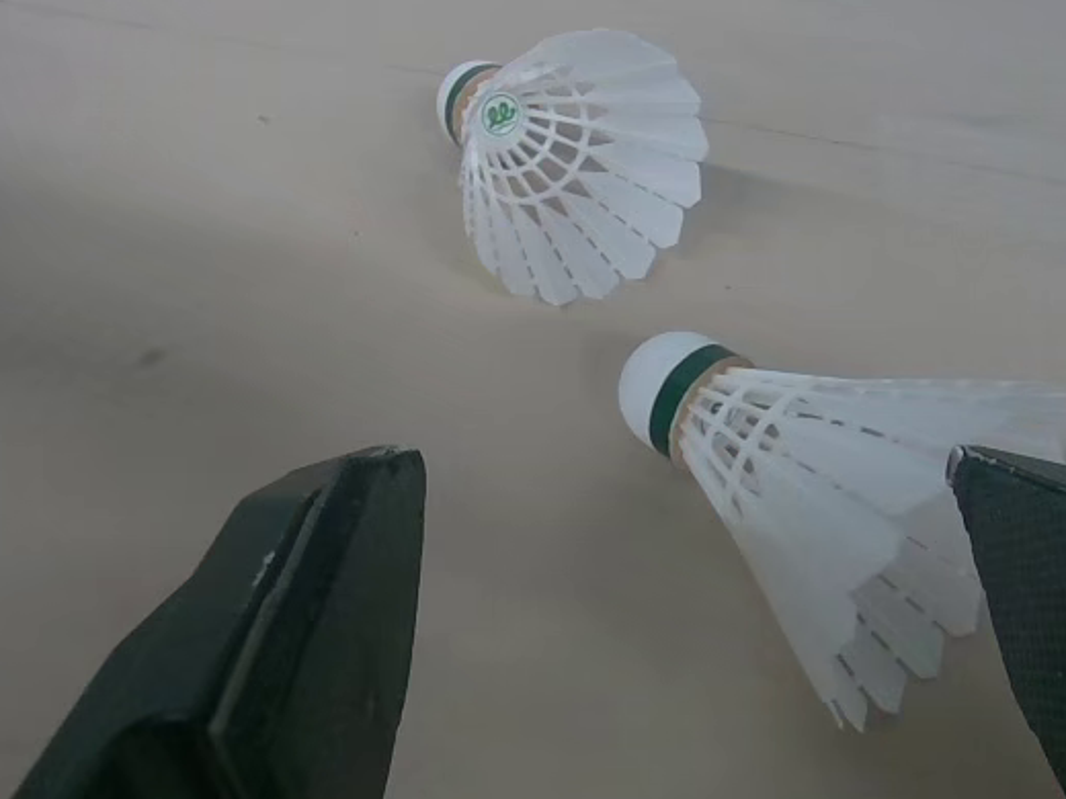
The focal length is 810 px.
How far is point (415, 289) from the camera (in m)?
0.195
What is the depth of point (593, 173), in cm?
19.7
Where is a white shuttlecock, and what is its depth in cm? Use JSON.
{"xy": [583, 144], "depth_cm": 19.6}
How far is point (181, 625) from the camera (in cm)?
5.9
